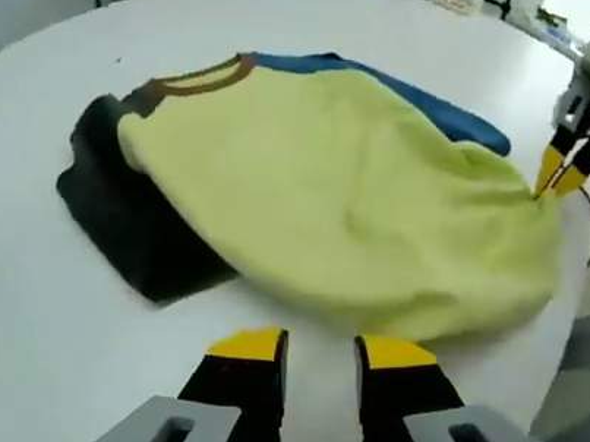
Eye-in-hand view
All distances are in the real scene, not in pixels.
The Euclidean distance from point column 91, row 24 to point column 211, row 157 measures 67.2 centimeters.
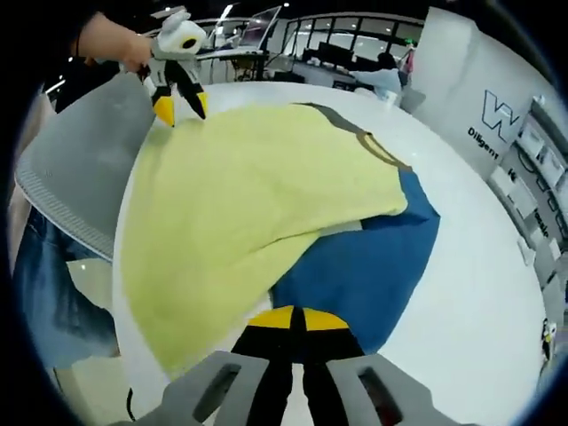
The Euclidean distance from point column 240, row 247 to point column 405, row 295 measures 15.1 centimeters.
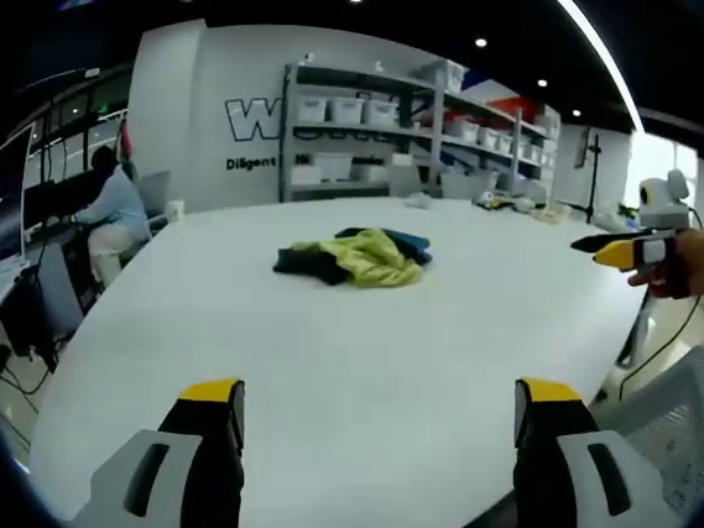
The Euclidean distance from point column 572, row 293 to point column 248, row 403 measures 59.4 centimeters.
